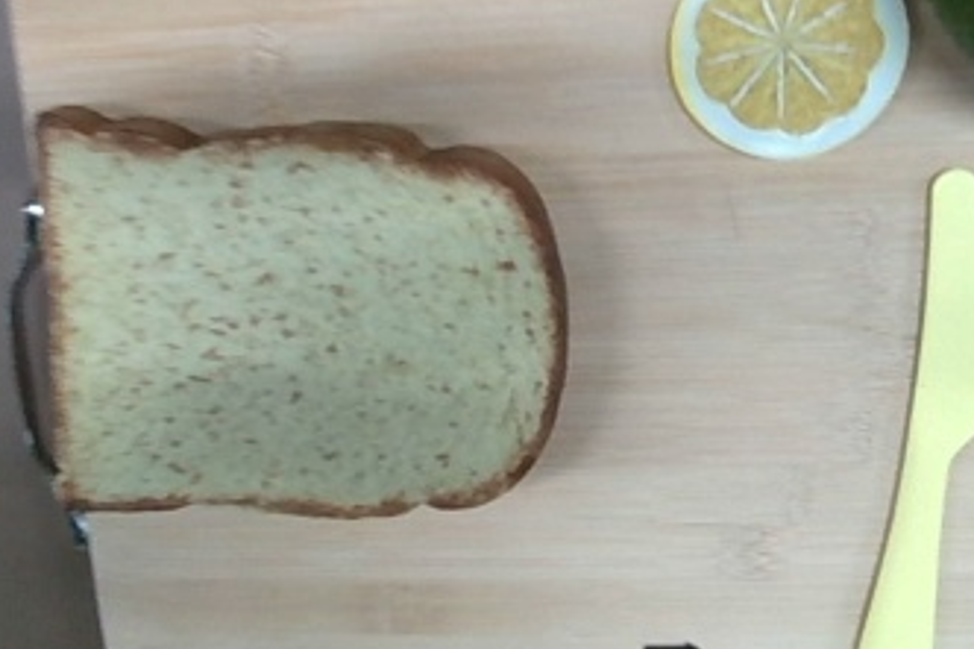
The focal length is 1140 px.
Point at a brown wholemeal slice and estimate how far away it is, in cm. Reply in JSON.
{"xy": [297, 315], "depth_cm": 31.1}
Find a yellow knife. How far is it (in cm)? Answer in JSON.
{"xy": [928, 453], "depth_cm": 31.2}
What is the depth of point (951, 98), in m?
0.287
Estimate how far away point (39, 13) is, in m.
0.310
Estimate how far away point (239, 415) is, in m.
0.320
